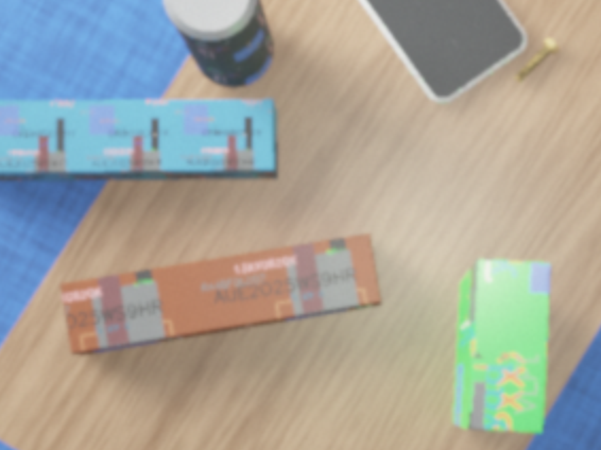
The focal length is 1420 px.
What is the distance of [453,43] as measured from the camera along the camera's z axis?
3.079 feet

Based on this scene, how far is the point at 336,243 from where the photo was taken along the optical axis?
0.899m

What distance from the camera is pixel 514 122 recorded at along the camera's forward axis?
3.078ft

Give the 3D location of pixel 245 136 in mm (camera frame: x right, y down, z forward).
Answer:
(-34, -55, 908)

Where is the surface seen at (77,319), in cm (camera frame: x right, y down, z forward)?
(-13.7, 5.9, 90.3)

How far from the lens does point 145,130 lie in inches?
35.92

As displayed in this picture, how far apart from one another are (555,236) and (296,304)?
17.9 cm

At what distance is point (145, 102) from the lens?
914 mm

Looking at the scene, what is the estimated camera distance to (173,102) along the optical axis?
0.913 m

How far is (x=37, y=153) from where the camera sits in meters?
0.914

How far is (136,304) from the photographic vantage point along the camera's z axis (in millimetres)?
902

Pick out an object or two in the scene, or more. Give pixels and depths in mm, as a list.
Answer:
- box (219, 293): 900 mm
- can (219, 15): 820 mm
